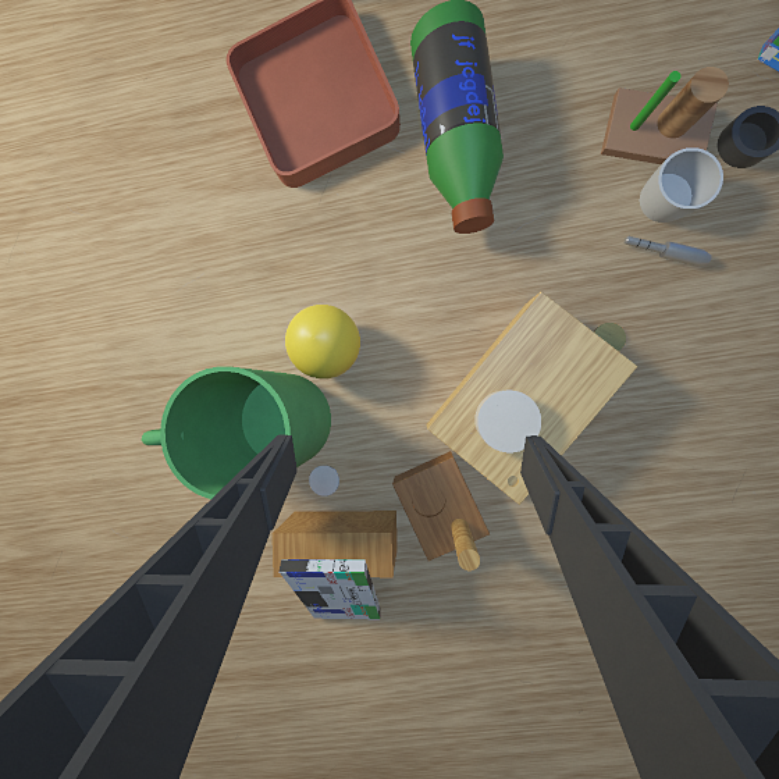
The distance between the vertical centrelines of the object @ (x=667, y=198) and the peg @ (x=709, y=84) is 5.5 cm.
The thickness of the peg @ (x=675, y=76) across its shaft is 0.7 cm.
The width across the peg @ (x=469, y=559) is 1.3 cm.
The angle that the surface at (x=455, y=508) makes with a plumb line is 90 degrees.
